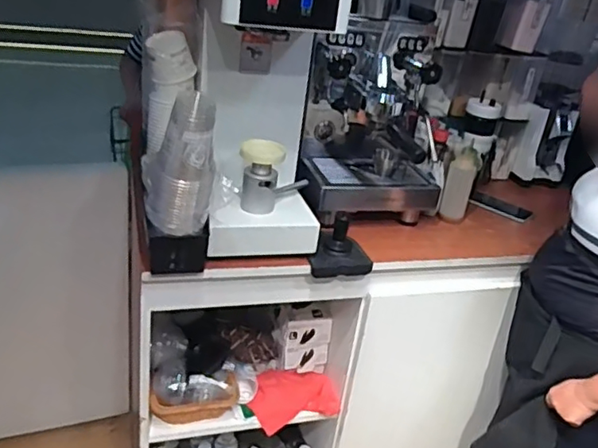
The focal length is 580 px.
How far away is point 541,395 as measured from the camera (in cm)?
113.0

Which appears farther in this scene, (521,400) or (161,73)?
(521,400)

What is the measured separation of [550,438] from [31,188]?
149.0 centimetres

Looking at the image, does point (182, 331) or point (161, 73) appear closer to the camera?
point (161, 73)

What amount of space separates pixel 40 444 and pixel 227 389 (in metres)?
0.81

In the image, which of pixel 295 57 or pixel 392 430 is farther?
pixel 392 430

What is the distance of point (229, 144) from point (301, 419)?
2.175 ft

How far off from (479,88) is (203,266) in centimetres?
92.7

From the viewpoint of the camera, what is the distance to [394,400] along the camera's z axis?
1.36m

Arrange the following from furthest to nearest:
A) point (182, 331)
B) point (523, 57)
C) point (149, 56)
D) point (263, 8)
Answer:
1. point (523, 57)
2. point (182, 331)
3. point (149, 56)
4. point (263, 8)

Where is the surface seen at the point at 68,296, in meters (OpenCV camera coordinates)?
(-0.691, 0.218, 1.739)

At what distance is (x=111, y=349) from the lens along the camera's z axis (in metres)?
1.81

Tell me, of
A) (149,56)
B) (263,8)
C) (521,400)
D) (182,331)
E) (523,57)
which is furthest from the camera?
(523,57)

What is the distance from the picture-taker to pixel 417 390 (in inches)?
53.99

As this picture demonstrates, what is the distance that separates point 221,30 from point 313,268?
18.86 inches

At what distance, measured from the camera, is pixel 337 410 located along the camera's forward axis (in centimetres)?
134.6

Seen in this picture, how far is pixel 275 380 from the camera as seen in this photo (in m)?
1.37

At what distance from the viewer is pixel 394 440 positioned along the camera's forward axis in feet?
4.67

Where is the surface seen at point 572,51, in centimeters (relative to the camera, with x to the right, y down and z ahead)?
(76.8, -48.5, 160.4)

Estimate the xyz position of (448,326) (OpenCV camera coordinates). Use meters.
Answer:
(0.337, 0.229, 1.297)

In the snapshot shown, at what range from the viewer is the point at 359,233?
128.8cm

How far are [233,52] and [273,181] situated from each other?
25.4cm

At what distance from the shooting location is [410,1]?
1.30m
